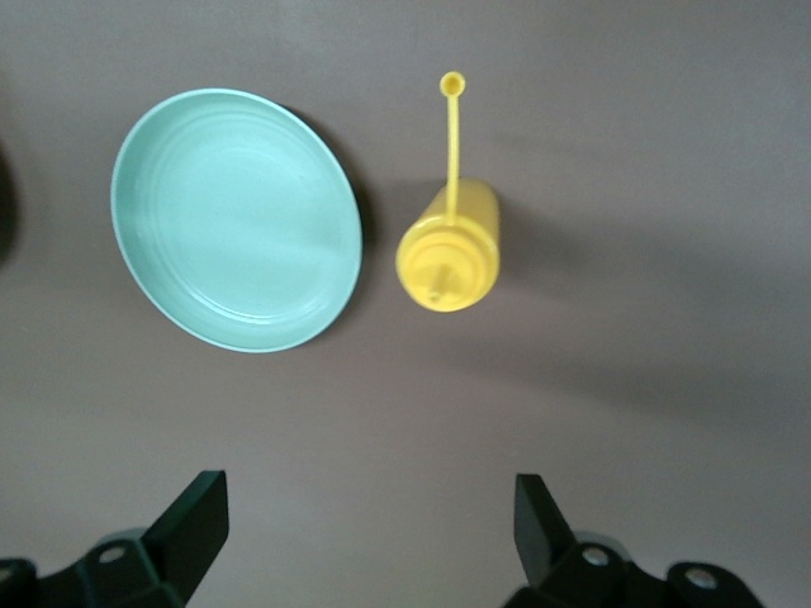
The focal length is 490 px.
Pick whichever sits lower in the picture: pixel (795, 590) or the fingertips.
pixel (795, 590)
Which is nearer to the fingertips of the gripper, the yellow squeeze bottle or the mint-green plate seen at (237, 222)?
the yellow squeeze bottle
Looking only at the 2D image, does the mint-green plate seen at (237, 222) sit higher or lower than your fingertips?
higher
